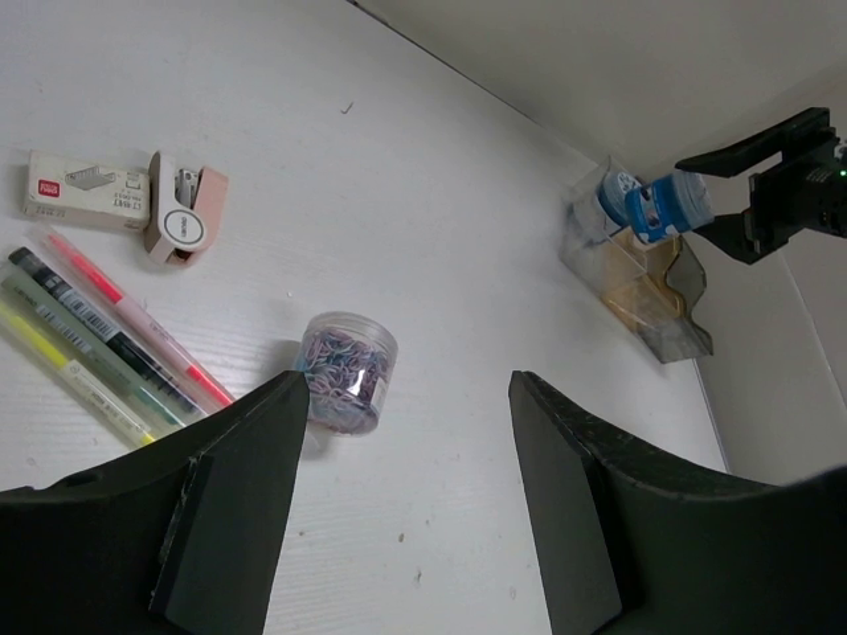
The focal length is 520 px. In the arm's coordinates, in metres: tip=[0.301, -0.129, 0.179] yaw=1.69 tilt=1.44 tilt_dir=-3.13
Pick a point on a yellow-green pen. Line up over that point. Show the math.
Yellow-green pen: at (19, 327)
Where the gripper would land: (204, 483)
Offset right in the image: about -0.098 m
Offset up in the image: about 0.055 m
Image right, in the arm's axes = (cos(yaw), sin(yaw)) = (cos(1.69), sin(1.69)) = (-0.119, 0.993)
Image up, in the arm's axes = (-sin(yaw), cos(yaw)) = (-0.993, -0.119)
Move = offset right * image right + offset up * image up = -0.098 * (-0.119, 0.993) + 0.055 * (-0.993, -0.119) = (-0.043, -0.104) m
Target = tip + move = (0.301, -0.129) + (-0.043, -0.104) = (0.258, -0.233) m
Distance to move = sqrt((-0.043)^2 + (-0.104)^2) = 0.113 m
Already lined up (within 0.02 m)? 0.113 >= 0.02, so no
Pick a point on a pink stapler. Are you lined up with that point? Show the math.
Pink stapler: at (187, 199)
Where the gripper would land: (204, 483)
Offset right in the image: about -0.049 m
Offset up in the image: about 0.148 m
Image right, in the arm's axes = (cos(yaw), sin(yaw)) = (cos(1.69), sin(1.69)) = (-0.119, 0.993)
Image up, in the arm's axes = (-sin(yaw), cos(yaw)) = (-0.993, -0.119)
Move = offset right * image right + offset up * image up = -0.049 * (-0.119, 0.993) + 0.148 * (-0.993, -0.119) = (-0.141, -0.066) m
Target = tip + move = (0.301, -0.129) + (-0.141, -0.066) = (0.160, -0.195) m
Distance to move = sqrt((-0.141)^2 + (-0.066)^2) = 0.156 m
Lined up (within 0.02 m)? 0.156 >= 0.02, so no
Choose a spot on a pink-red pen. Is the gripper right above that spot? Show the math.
Pink-red pen: at (48, 237)
Where the gripper would land: (204, 483)
Offset right in the image: about -0.102 m
Offset up in the image: about 0.104 m
Image right, in the arm's axes = (cos(yaw), sin(yaw)) = (cos(1.69), sin(1.69)) = (-0.119, 0.993)
Image up, in the arm's axes = (-sin(yaw), cos(yaw)) = (-0.993, -0.119)
Move = offset right * image right + offset up * image up = -0.102 * (-0.119, 0.993) + 0.104 * (-0.993, -0.119) = (-0.091, -0.114) m
Target = tip + move = (0.301, -0.129) + (-0.091, -0.114) = (0.210, -0.243) m
Distance to move = sqrt((-0.091)^2 + (-0.114)^2) = 0.146 m
Lined up (within 0.02 m)? 0.146 >= 0.02, so no
